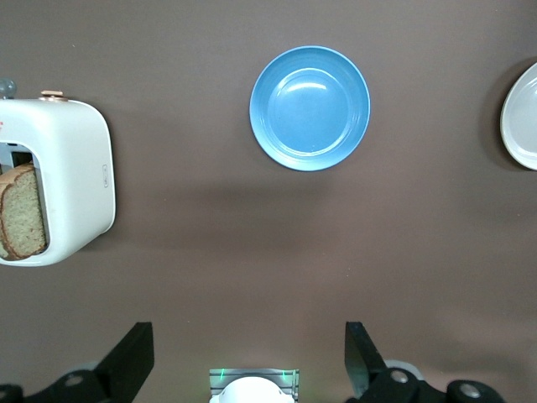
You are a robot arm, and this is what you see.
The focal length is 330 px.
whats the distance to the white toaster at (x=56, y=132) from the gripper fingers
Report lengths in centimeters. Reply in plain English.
roughly 40.0 cm

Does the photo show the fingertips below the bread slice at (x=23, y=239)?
yes

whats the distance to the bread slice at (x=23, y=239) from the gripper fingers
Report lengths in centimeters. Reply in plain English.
roughly 37.6 cm

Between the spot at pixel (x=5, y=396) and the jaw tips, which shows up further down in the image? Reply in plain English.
In the image, the spot at pixel (x=5, y=396) appears further down.

